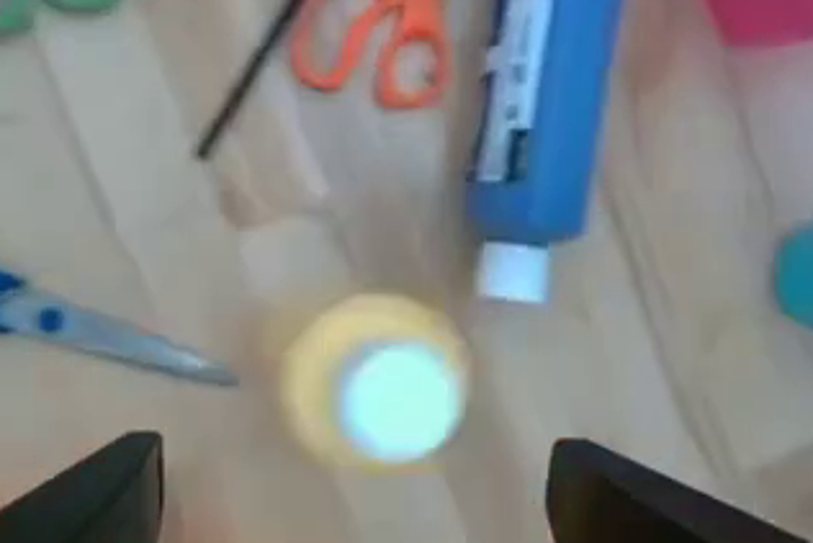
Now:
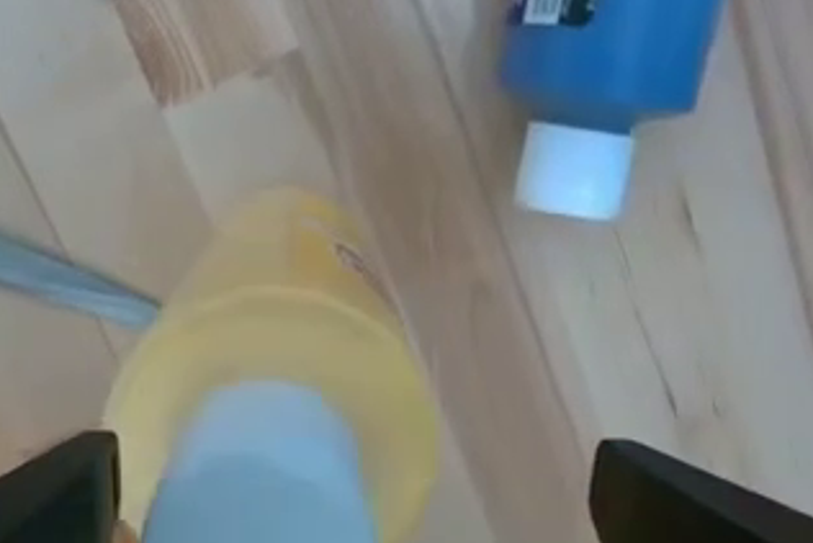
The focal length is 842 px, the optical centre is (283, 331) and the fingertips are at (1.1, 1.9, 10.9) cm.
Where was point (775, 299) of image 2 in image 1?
[644, 363]
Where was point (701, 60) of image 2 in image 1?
[585, 203]
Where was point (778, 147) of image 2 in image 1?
[636, 263]
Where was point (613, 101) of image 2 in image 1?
[535, 228]
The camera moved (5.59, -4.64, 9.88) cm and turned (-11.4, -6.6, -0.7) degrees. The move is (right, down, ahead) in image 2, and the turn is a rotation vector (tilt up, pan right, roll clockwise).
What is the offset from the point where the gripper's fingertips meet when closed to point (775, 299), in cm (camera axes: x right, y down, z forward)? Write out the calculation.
In image 1: (644, 363)
Lens distortion: small
Corrected for the turn = (644, 363) rotated by (11.4, 6.6, 0.7) degrees = (772, 196)
Disparity in y = 196 - 299 = -103 px
Pixels from centre = 196 - 331 = -135 px
Depth = (focal length * move down - pixels from centre * move ahead) / disparity = (842 * (-4.64) - (-135) * 9.88) / (-103) = (-3906.88 - (-1333.8)) / (-103) = -2573.08 / (-103) = 25.0 cm
Right of the camera = (x - centre x) * depth / focal length = (775 - 283) * 25.0 / 842 = 14.6 cm
Down from the camera = (y - centre y) * depth / focal length = (299 - 331) * 25.0 / 842 = -1.0 cm
From the fingertips = (right, down, depth) - fingertips = (14.6, -1.0, 25.0) - (1.1, 1.9, 10.9) = (13.5, -2.9, 14.1) cm
Between the fingers? no
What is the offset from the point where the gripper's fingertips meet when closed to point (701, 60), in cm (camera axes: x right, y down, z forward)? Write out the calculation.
In image 1: (585, 203)
Lens distortion: small
Corrected for the turn = (585, 203) rotated by (11.4, 6.6, 0.7) degrees = (723, 17)
Disparity in y = 17 - 60 = -43 px
Pixels from centre = 17 - 331 = -314 px
Depth = (focal length * move down - pixels from centre * move ahead) / disparity = (842 * (-4.64) - (-314) * 9.88) / (-43) = (-3906.88 - (-3102.32)) / (-43) = -804.56 / (-43) = 18.7 cm
Right of the camera = (x - centre x) * depth / focal length = (701 - 283) * 18.7 / 842 = 9.3 cm
Down from the camera = (y - centre y) * depth / focal length = (60 - 331) * 18.7 / 842 = -6.0 cm
From the fingertips = (right, down, depth) - fingertips = (9.3, -6.0, 18.7) - (1.1, 1.9, 10.9) = (8.2, -7.9, 7.8) cm
Between the fingers? no
